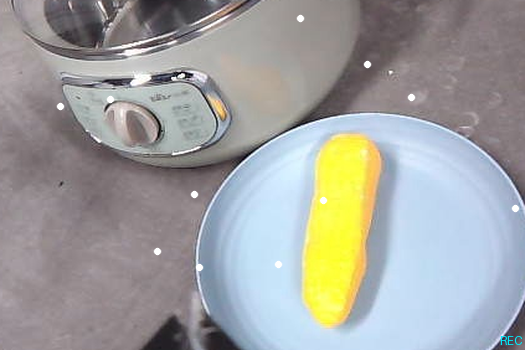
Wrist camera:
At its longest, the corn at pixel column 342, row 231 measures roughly 12.8 cm.
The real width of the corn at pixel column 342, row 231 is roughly 3.6 cm.
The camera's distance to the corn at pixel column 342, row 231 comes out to 33.6 cm.
